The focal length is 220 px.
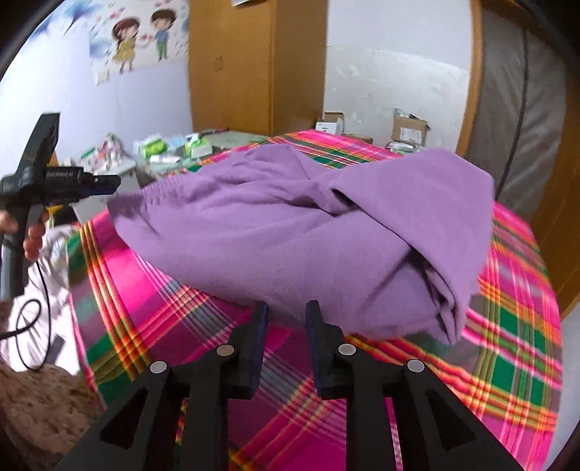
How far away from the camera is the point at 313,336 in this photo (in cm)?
8.6

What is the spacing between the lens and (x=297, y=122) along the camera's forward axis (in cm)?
123.5

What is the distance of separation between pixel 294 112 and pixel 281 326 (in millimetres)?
1335

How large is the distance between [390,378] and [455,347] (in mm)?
148

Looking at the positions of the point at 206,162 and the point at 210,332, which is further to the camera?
the point at 206,162

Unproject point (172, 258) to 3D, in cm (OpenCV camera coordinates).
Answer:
(-11.7, 1.0, 20.4)

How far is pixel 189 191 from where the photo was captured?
292mm

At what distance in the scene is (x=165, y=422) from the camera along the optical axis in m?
0.044

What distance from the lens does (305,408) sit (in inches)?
4.80

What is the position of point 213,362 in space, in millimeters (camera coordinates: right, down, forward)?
(-26, 39, 67)

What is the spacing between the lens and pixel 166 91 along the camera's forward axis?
1122 mm

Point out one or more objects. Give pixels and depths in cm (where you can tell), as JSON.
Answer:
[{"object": "purple garment", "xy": [290, 231], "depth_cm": 22.8}, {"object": "bed", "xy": [507, 325]}]

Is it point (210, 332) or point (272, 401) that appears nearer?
point (272, 401)

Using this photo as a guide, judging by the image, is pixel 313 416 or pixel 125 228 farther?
pixel 125 228

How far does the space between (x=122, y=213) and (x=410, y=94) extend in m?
1.483

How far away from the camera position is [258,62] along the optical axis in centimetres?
85.4

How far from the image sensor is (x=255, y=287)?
172mm
